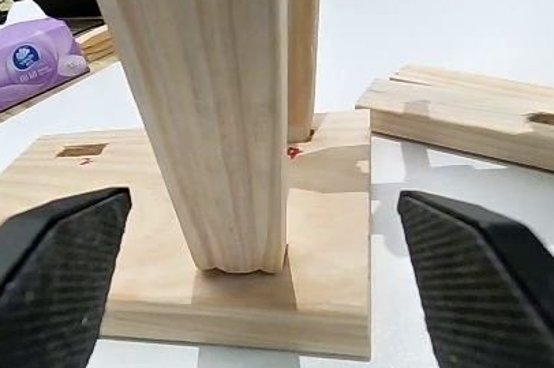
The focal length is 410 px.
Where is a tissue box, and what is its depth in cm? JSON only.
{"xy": [19, 62], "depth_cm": 44.6}
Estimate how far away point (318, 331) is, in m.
0.145
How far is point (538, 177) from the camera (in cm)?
20.9
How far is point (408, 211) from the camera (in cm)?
9.5
